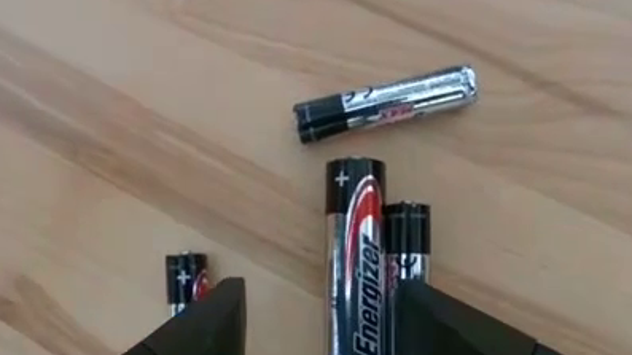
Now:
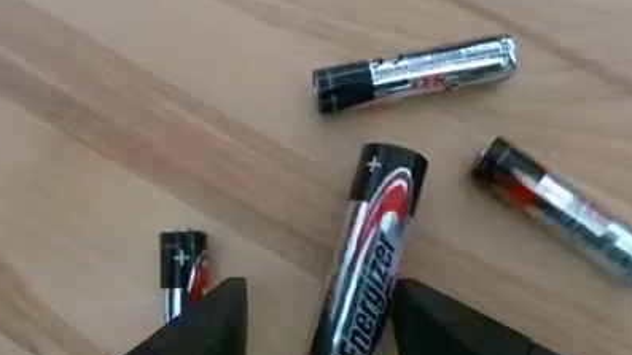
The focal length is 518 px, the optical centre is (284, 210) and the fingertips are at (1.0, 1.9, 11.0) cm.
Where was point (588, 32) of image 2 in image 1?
[551, 56]
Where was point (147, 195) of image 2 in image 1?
[154, 220]
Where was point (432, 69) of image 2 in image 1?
[399, 99]
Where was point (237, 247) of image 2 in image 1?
[233, 264]
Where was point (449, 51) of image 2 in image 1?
[414, 83]
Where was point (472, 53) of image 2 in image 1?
[434, 83]
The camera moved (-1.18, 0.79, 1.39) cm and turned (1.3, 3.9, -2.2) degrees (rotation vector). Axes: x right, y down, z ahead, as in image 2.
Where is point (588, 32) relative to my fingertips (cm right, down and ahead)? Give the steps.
In image 1: (551, 56)
Lens distortion: small
With the camera's turn undone = (551, 56) rotated by (-1.3, -3.9, 2.2) degrees = (512, 83)
Disparity in x = 512 - 588 = -76 px
Pixels from centre = 512 - 284 = 228 px
Depth = (focal length · move right - pixels from centre · move ahead) / disparity = (518 · (-1.18) - 228 · 1.39) / (-76) = (-611.24 - 316.92) / (-76) = -928.16 / (-76) = 12.2 cm
Right of the camera = (x - centre x) · depth / focal length = (588 - 284) · 12.2 / 518 = 7.2 cm
Down from the camera = (y - centre y) · depth / focal length = (32 - 210) · 12.2 / 518 = -4.2 cm
From the fingertips = (right, down, depth) - fingertips = (7.2, -4.2, 12.2) - (1.0, 1.9, 11.0) = (6.2, -6.1, 1.2) cm
Between the fingers? no
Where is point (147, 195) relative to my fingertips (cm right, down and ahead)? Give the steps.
In image 1: (154, 220)
Lens distortion: small
With the camera's turn undone = (154, 220) rotated by (-1.3, -3.9, 2.2) degrees = (115, 226)
Disparity in x = 115 - 147 = -32 px
Pixels from centre = 115 - 284 = -169 px
Depth = (focal length · move right - pixels from centre · move ahead) / disparity = (518 · (-1.18) - (-169) · 1.39) / (-32) = (-611.24 - (-234.91)) / (-32) = -376.33 / (-32) = 11.8 cm
Right of the camera = (x - centre x) · depth / focal length = (147 - 284) · 11.8 / 518 = -3.1 cm
Down from the camera = (y - centre y) · depth / focal length = (195 - 210) · 11.8 / 518 = -0.3 cm
From the fingertips = (right, down, depth) - fingertips = (-3.1, -0.3, 11.8) - (1.0, 1.9, 11.0) = (-4.1, -2.2, 0.8) cm
Between the fingers? no
